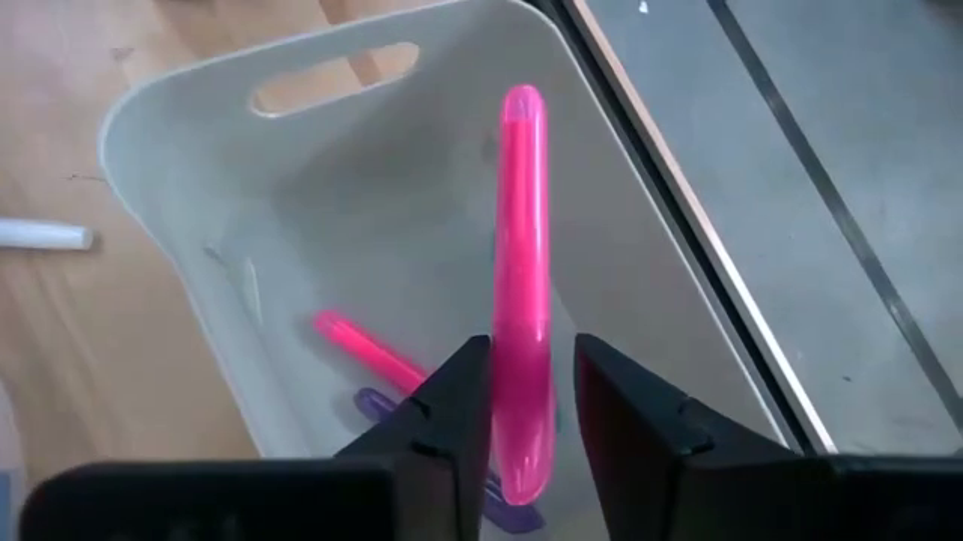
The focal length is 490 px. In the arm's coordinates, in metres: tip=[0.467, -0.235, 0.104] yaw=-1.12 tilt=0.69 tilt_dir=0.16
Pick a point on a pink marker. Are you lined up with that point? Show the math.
Pink marker: pixel (521, 286)
Going straight down, the gripper lands at: (538, 352)
Error right in the picture ≈ -0.006 m
Error up in the picture ≈ 0.014 m
Picture right, in the arm's axes = (cos(yaw), sin(yaw)) = (cos(-1.12), sin(-1.12)) = (0.436, -0.900)
Picture up, in the arm's axes = (-sin(yaw), cos(yaw)) = (0.900, 0.436)
Move = error right * picture right + error up * picture up = -0.006 * (0.436, -0.900) + 0.014 * (0.900, 0.436) = (0.010, 0.012) m
Target = tip + move = (0.467, -0.235) + (0.010, 0.012) = (0.477, -0.223) m
Distance to move = sqrt(0.010^2 + 0.012^2) = 0.016 m
Lined up (within 0.02 m)? 0.016 < 0.02, so yes
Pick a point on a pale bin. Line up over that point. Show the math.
Pale bin: pixel (301, 196)
Going straight down, the gripper lands at: (538, 352)
Error right in the picture ≈ -0.070 m
Error up in the picture ≈ 0.073 m
Picture right, in the arm's axes = (cos(yaw), sin(yaw)) = (cos(-1.12), sin(-1.12)) = (0.436, -0.900)
Picture up, in the arm's axes = (-sin(yaw), cos(yaw)) = (0.900, 0.436)
Move = error right * picture right + error up * picture up = -0.070 * (0.436, -0.900) + 0.073 * (0.900, 0.436) = (0.035, 0.095) m
Target = tip + move = (0.467, -0.235) + (0.035, 0.095) = (0.502, -0.140) m
Distance to move = sqrt(0.035^2 + 0.095^2) = 0.101 m
Lined up before moving (within 0.02 m)? 0.101 >= 0.02, so no
